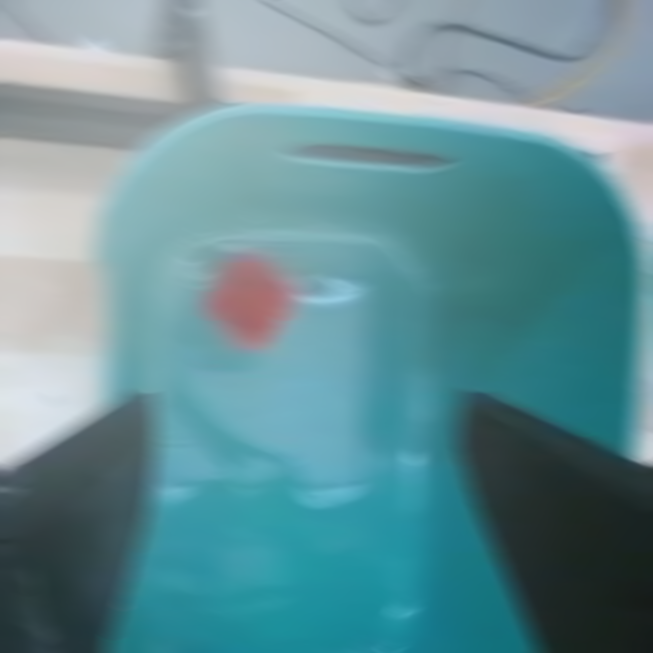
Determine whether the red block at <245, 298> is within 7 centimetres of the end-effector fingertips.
No
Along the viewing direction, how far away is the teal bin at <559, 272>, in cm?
23.4 centimetres
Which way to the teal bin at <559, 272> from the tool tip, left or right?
Right
